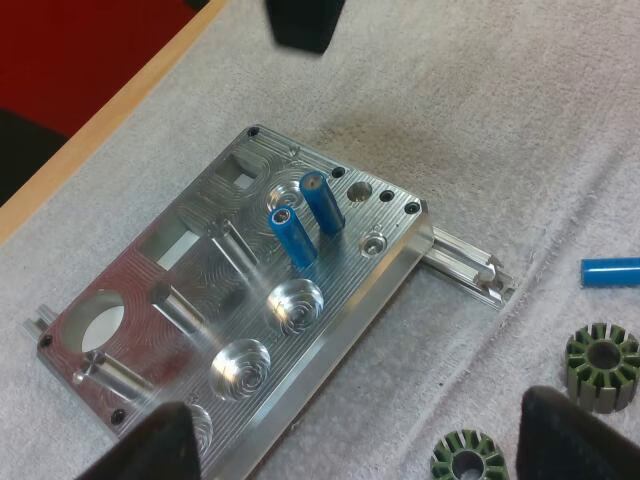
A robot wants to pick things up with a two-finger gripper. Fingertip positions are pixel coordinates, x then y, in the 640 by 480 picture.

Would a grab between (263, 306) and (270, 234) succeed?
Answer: No

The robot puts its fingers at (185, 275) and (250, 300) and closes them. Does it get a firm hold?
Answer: No

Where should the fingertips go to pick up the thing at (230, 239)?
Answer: [[214, 270], [260, 237]]

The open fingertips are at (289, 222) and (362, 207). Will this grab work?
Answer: No

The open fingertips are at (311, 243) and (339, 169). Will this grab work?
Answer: No

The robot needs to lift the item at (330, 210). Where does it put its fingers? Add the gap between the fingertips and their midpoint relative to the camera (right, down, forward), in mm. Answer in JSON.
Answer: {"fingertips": [[297, 207], [351, 214]], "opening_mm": 40, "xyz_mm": [-6, -27, 411]}

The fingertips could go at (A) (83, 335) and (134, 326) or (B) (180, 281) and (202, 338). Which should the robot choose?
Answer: B

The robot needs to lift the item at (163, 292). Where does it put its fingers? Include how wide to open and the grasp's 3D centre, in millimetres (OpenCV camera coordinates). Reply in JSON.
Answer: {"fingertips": [[161, 336], [203, 294]], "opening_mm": 38, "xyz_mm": [-98, 42, 401]}

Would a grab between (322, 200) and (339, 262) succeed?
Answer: No

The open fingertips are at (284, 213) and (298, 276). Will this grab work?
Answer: Yes

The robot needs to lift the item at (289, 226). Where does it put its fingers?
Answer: [[281, 260], [308, 224]]

